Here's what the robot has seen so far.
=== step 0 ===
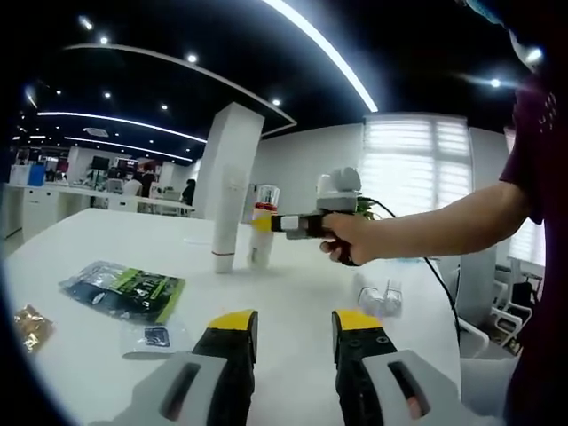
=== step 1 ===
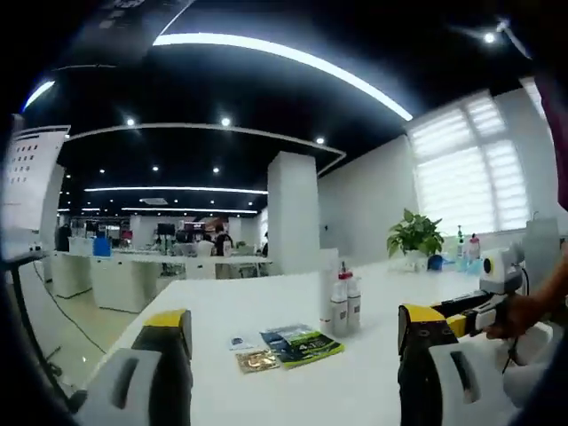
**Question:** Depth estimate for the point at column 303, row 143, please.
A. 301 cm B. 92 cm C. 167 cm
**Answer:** A

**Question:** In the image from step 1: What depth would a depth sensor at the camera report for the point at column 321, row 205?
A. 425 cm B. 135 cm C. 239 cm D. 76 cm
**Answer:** A

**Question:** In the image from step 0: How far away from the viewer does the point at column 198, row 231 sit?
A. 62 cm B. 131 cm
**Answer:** A

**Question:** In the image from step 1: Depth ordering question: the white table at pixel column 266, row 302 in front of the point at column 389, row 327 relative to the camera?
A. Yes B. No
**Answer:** B

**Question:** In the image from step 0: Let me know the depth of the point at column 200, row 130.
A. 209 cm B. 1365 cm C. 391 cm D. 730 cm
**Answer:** C

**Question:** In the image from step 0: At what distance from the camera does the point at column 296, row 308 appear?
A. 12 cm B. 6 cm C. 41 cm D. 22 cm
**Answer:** D

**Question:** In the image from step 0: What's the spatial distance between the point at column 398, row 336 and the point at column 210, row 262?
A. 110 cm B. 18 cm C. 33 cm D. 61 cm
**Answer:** C

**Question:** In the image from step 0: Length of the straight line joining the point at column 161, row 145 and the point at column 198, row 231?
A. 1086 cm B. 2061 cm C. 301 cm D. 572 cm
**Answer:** D

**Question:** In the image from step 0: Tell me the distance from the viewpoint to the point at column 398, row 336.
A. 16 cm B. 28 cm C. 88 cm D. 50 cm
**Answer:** A

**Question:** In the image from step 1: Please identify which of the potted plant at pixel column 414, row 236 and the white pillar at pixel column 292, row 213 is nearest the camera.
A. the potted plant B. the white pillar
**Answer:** A

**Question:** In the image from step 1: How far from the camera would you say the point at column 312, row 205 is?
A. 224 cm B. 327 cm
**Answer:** B

